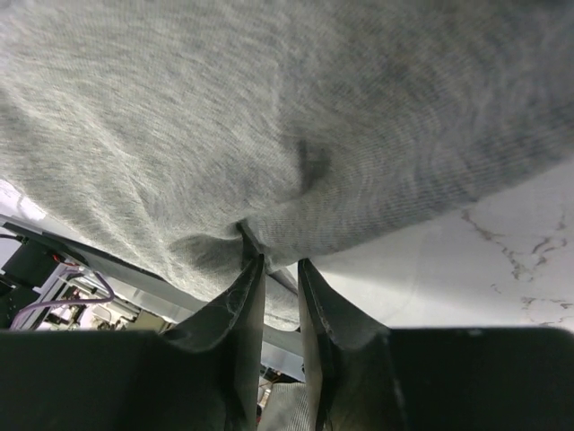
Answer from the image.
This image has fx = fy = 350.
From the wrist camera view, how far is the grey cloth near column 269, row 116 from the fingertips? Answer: ~8.5 centimeters
